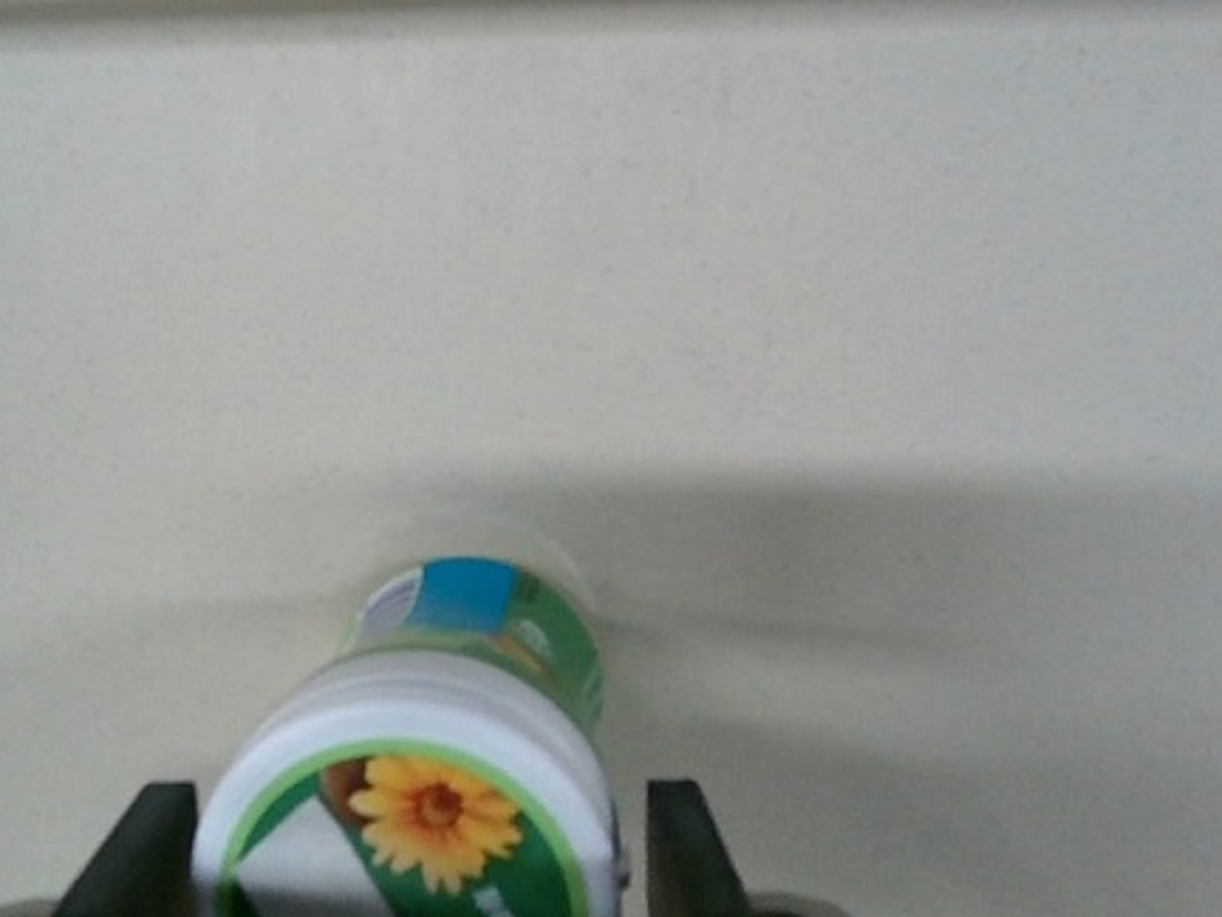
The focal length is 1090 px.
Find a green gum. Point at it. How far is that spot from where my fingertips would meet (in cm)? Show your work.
Where the fingertips would meet: pixel (425, 815), depth ~ 15.5 cm
Green gum: pixel (408, 892), depth ~ 13.0 cm
Ahead = object depth - fingertip depth = 13.0 - 15.5 = -2.5 cm
Right of the fingertips ~ -0.1 cm
Down from the fingertips ~ 0.1 cm
Straight-line distance = sqrt(ahead**2 + right**2 + down**2) = sqrt((-2.5)**2 + (-0.1)**2 + 0.1**2) = 2.5 cm
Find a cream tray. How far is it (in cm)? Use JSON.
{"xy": [991, 326], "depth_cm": 20.0}
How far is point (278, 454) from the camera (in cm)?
21.4
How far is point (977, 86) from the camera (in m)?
0.195
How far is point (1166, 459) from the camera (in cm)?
20.0
